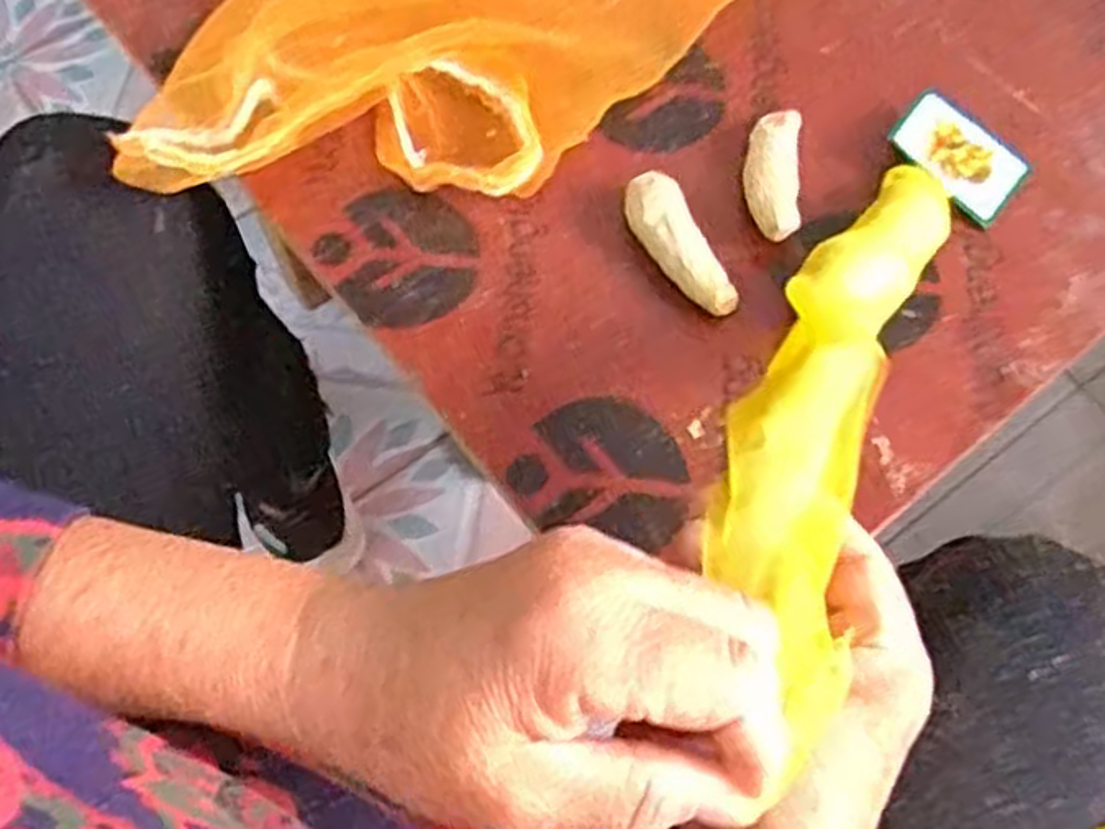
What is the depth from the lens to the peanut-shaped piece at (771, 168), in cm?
48.1
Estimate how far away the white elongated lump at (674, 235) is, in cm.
46.7
